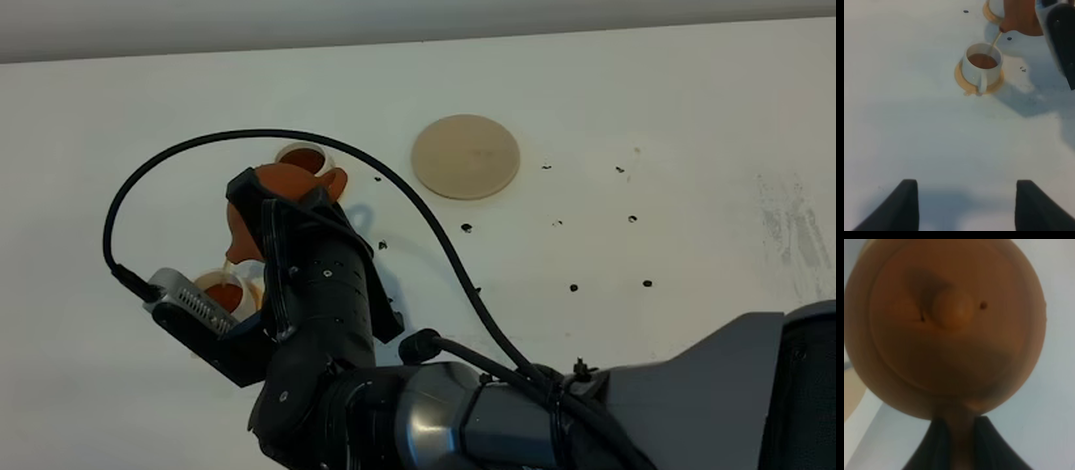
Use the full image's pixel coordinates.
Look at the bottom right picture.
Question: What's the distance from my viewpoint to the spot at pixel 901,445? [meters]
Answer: 0.554 meters

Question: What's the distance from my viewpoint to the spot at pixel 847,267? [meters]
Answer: 0.215 meters

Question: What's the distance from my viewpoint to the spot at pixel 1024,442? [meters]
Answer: 0.543 meters

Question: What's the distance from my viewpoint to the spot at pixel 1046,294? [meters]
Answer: 0.451 meters

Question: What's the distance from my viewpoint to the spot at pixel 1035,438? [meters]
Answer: 0.536 meters

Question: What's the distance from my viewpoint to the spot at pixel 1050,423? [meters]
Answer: 0.523 meters

